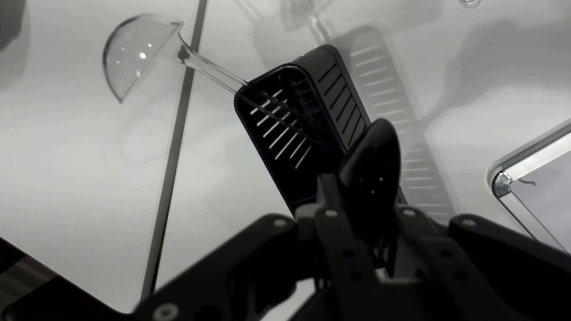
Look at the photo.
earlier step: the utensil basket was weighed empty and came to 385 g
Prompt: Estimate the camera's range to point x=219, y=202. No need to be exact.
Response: That's 46 centimetres.

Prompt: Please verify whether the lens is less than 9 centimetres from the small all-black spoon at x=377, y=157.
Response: No.

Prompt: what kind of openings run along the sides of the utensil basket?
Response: rows of long narrow slots

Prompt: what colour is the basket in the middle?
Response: the basket is black.

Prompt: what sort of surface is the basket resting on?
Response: a smooth, shiny white surface

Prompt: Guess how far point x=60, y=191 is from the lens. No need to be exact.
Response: 57 centimetres from the camera.

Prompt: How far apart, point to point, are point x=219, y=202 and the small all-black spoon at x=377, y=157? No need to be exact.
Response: My estimate is 34 centimetres.

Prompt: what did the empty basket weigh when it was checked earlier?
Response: 385 g

